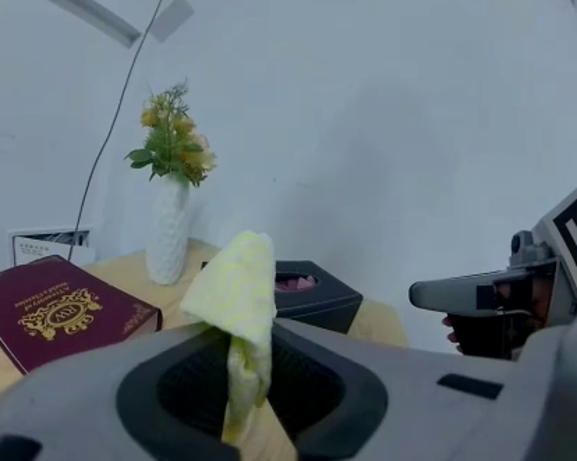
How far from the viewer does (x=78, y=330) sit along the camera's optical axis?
137 mm

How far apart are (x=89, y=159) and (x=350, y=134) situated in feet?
2.848

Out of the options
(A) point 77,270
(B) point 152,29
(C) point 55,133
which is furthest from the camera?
(B) point 152,29

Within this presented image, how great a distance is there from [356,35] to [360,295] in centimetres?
66.5

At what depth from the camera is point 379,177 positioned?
49.6cm

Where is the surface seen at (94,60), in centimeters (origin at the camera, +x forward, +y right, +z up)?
(39.5, -63.8, 59.3)

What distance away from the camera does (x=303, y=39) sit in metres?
0.494

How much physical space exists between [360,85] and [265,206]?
16.16 inches

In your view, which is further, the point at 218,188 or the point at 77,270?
the point at 218,188

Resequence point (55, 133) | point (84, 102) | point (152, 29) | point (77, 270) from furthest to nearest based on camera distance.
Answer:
point (152, 29)
point (84, 102)
point (55, 133)
point (77, 270)

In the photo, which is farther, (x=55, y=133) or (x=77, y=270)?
(x=55, y=133)

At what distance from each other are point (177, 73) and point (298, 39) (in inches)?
17.83

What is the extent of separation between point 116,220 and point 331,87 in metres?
0.852

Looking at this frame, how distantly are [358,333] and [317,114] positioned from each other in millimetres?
509

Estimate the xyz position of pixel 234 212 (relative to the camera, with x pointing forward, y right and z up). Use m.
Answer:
(0.582, -0.151, 0.051)

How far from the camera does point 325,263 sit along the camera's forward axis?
0.540m

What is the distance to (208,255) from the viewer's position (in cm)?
52.4

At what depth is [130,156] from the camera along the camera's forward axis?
0.820 feet

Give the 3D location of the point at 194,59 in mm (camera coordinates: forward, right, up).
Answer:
(569, -312, 623)

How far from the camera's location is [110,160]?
1.946 feet

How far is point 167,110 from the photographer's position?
0.785 ft

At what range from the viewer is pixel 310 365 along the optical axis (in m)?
0.070

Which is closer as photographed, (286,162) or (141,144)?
(286,162)
